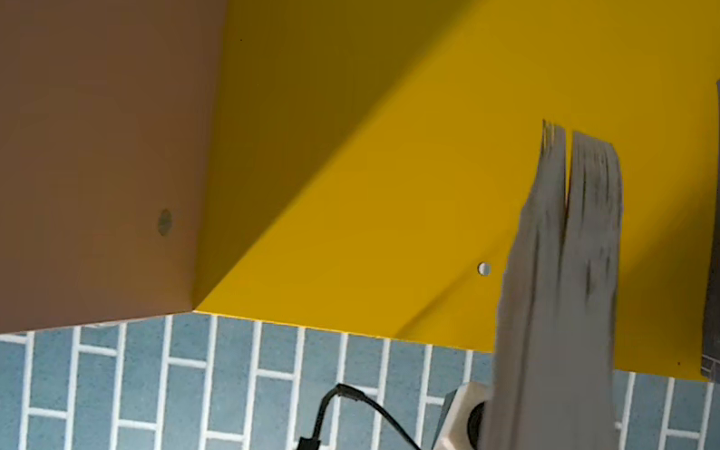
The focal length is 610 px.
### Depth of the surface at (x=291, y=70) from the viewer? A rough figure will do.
Its depth is about 12 inches.

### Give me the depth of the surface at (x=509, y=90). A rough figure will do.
It's about 11 inches away.

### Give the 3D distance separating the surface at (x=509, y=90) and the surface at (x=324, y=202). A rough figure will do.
Roughly 4 inches in a straight line.

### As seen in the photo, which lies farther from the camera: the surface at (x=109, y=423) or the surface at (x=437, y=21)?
The more distant is the surface at (x=109, y=423).

